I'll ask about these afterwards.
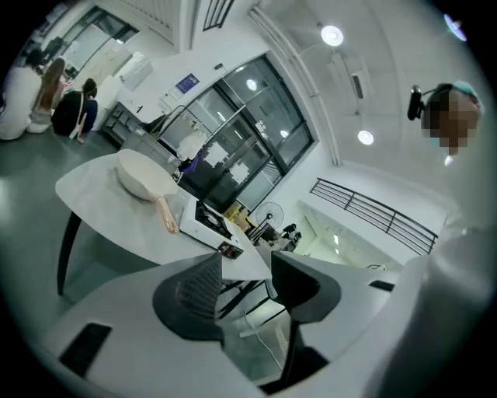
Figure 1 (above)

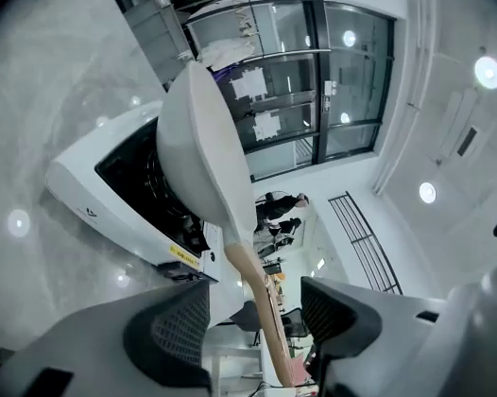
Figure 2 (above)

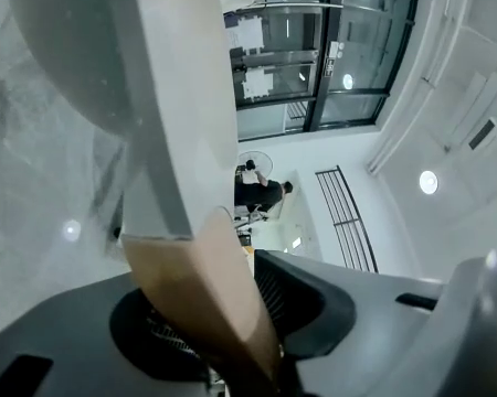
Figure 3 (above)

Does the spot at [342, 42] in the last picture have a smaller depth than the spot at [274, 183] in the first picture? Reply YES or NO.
YES
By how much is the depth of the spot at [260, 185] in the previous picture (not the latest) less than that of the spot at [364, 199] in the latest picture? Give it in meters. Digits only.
0.59
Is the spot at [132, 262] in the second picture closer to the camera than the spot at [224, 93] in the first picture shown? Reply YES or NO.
YES
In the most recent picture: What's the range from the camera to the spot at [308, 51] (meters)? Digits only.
1.99
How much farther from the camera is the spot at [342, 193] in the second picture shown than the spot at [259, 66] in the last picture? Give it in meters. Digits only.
2.03
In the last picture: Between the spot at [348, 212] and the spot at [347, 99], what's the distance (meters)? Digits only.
2.72
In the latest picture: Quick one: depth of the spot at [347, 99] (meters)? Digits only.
3.03
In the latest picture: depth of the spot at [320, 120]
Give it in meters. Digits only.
3.35
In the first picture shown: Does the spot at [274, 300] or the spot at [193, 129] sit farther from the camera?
spot at [193, 129]
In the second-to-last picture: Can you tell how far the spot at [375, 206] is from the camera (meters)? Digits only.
3.58
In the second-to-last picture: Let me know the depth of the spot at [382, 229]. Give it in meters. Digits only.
3.09
